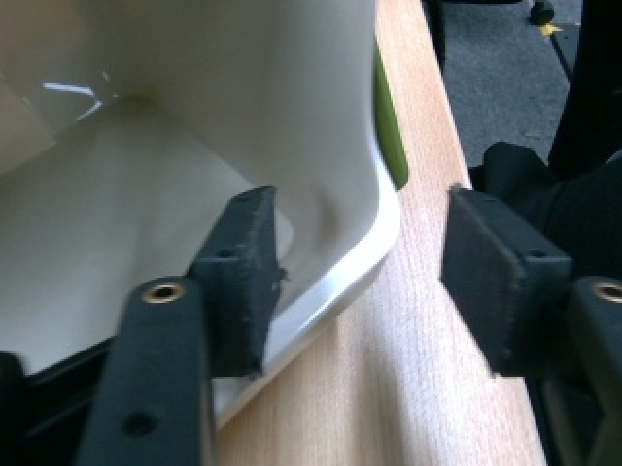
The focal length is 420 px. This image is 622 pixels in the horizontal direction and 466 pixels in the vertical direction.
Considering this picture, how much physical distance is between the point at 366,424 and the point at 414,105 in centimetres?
14.4

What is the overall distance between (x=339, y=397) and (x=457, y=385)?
4.1 centimetres

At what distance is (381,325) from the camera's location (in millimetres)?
153

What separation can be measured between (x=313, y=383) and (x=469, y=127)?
85.0 centimetres

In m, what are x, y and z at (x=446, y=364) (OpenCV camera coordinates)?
(0.047, 0.046, 0.145)

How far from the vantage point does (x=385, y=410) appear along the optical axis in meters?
0.14

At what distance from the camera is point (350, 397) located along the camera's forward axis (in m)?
0.14

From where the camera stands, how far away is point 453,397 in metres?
0.14

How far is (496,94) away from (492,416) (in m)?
0.93

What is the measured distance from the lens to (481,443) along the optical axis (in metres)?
0.13

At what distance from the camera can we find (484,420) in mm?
136

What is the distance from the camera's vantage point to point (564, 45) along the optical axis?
979mm

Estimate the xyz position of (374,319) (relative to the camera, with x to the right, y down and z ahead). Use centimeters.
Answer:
(2.3, 3.2, 15.4)

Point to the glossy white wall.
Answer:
(339, 146)

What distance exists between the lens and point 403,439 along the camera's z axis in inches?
5.31
